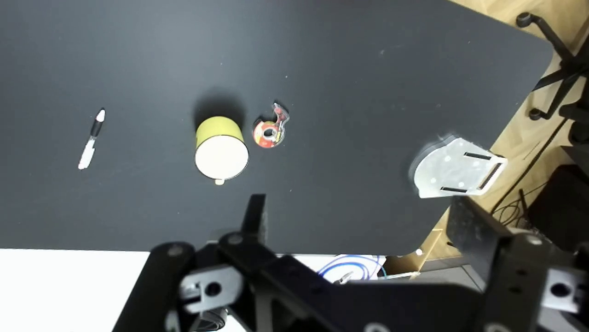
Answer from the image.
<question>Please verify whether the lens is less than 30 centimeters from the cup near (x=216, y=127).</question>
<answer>No</answer>
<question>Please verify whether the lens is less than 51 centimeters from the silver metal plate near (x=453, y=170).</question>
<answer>No</answer>
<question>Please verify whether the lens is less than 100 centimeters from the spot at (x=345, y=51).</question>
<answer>Yes</answer>
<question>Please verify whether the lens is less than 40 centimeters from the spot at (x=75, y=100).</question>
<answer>No</answer>
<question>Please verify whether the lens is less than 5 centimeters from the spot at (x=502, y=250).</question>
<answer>No</answer>
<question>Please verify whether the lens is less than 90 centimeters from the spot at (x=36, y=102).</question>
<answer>Yes</answer>
